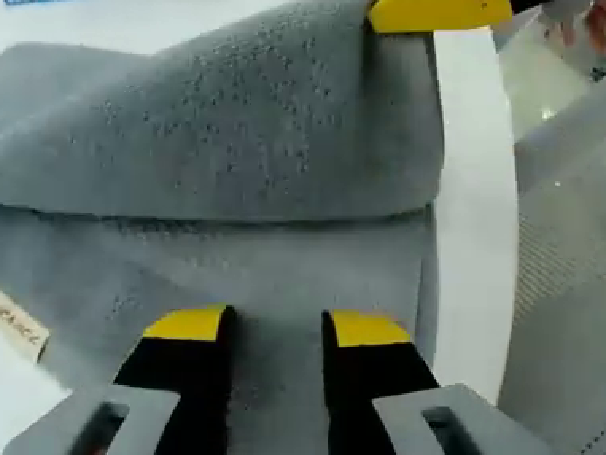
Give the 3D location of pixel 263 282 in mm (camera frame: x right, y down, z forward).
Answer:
(-15, 22, 133)

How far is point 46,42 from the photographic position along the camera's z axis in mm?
227

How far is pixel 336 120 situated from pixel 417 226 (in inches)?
2.95

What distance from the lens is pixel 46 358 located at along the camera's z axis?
0.328 feet

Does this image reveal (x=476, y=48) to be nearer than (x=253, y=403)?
No

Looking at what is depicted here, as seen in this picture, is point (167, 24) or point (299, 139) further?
point (167, 24)

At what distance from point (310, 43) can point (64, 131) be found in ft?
0.318

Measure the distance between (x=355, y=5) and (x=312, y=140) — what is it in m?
0.051

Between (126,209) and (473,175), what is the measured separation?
21.2 centimetres

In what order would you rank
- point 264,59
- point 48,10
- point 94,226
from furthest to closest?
point 48,10, point 94,226, point 264,59

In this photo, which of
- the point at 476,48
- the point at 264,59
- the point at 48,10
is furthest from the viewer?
the point at 476,48

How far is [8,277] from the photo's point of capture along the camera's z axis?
108 mm

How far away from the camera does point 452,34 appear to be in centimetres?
38.1

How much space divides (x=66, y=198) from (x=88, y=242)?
0.022 m

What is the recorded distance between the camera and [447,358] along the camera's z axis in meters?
0.139

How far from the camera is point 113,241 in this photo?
0.129m

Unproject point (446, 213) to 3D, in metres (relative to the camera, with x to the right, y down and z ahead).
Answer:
(0.085, -0.005, 0.188)

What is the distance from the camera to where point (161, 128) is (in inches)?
4.19

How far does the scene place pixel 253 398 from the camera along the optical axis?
109mm

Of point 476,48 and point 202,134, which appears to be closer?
point 202,134

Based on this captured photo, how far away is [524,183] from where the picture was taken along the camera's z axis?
0.219 metres

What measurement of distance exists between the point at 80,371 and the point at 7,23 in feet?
1.423

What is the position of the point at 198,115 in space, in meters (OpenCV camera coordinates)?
(-0.036, -0.038, 0.106)
